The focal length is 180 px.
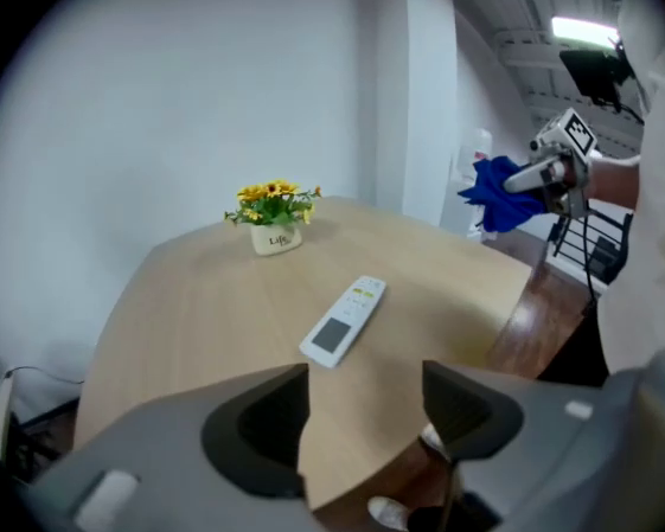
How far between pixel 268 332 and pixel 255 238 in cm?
27.6

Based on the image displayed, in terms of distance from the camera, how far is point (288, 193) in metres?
0.393

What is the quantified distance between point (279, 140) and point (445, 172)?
3.367 ft

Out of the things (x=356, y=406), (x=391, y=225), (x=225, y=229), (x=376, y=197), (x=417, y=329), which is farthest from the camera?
(x=376, y=197)

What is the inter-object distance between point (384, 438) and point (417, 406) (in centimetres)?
4.3

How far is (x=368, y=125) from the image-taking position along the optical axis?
87.1 centimetres

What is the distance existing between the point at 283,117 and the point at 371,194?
667 mm

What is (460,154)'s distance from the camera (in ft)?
3.538

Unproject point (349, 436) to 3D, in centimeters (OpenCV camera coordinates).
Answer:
(1.0, 15.1, 11.9)

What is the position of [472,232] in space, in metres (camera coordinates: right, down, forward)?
(1.163, -0.299, 1.233)

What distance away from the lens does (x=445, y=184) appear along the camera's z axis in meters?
1.043

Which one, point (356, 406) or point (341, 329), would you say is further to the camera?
point (341, 329)

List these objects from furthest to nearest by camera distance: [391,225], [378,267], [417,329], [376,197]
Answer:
[376,197], [391,225], [378,267], [417,329]

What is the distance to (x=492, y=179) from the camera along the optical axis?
0.175 meters

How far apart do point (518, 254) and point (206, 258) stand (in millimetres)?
2622

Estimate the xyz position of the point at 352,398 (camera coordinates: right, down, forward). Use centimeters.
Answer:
(1.7, 12.9, 14.8)

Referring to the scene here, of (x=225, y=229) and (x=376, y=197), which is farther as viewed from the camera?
(x=376, y=197)

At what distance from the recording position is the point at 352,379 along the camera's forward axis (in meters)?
0.163

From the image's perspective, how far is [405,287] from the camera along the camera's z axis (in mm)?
268

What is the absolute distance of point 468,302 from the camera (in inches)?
8.71

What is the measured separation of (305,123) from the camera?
0.749m

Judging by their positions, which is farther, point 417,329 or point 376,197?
point 376,197

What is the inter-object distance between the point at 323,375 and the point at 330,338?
43 millimetres
